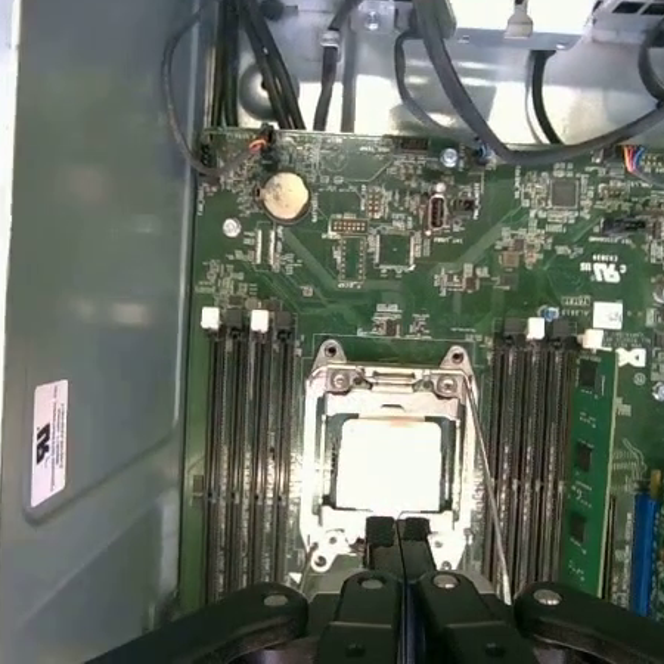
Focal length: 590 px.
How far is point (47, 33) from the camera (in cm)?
12.2
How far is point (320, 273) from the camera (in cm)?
25.8
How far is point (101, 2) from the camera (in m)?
0.15
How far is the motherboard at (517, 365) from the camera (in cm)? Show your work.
Actual size ~ 18.3 cm
Opposite edges: (505, 587), (528, 168)
Size in pixels = sqrt((528 - 505)**2 + (587 - 168)**2) = 420 px
Depth = focal length * actual size / size in pixels = 590 * 18.3 / 420 = 25.7 cm
